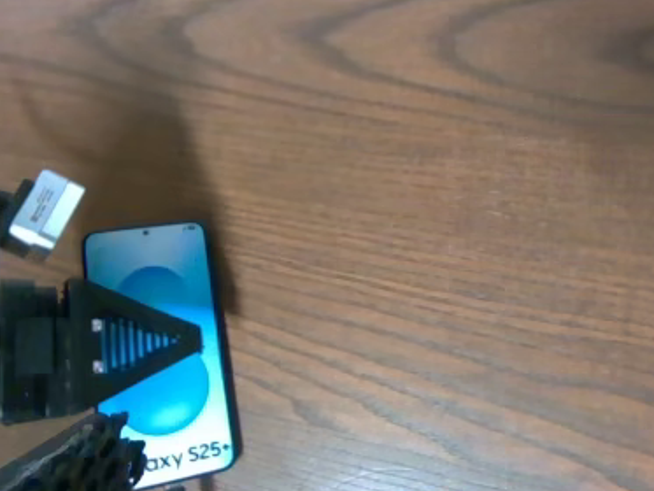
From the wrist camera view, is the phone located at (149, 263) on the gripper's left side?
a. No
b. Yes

b

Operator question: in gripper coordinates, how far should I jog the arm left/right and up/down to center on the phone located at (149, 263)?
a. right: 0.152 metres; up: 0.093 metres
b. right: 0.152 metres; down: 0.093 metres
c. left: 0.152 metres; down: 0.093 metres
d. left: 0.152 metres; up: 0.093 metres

c

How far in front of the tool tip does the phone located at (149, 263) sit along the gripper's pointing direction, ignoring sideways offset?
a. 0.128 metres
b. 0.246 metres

b

